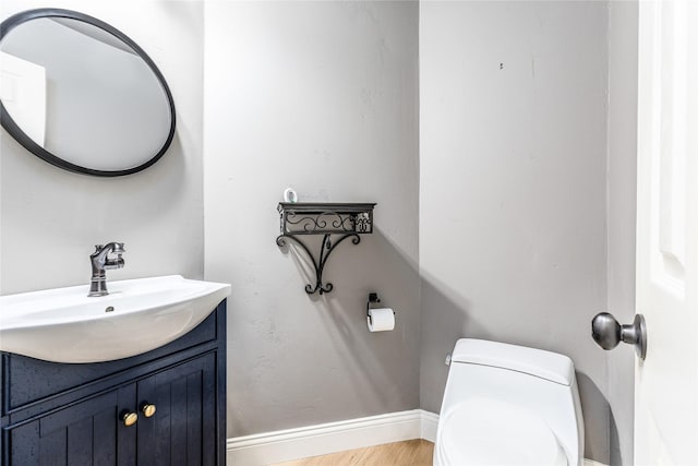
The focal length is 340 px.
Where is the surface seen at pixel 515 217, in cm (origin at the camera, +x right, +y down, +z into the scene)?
(73, -7, 148)

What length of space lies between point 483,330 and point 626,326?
43.3 inches

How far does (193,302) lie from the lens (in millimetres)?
961

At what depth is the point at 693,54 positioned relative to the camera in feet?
1.07

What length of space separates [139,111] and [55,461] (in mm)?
1077

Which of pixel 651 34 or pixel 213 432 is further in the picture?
pixel 213 432

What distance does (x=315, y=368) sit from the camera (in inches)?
61.4

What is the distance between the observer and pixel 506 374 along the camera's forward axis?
1.26 meters

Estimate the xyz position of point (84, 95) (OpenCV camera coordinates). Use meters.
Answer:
(-0.87, -0.45, 1.11)

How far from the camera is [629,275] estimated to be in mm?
1069

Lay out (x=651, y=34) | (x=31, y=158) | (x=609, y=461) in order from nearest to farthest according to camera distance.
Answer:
(x=651, y=34)
(x=31, y=158)
(x=609, y=461)

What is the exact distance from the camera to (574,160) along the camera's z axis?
1.38 m

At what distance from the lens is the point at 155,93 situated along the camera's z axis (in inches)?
50.7

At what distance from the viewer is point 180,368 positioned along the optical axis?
1.06 meters

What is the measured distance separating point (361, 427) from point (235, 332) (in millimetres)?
757

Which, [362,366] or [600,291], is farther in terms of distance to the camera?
[362,366]

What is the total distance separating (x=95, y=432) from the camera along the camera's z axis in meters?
0.85

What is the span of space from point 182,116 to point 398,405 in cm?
164

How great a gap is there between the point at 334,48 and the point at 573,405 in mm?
1711

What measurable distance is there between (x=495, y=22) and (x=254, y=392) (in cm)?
196

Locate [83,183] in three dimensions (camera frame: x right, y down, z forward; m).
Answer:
(-0.87, -0.16, 1.12)

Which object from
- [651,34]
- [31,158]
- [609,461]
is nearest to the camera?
[651,34]
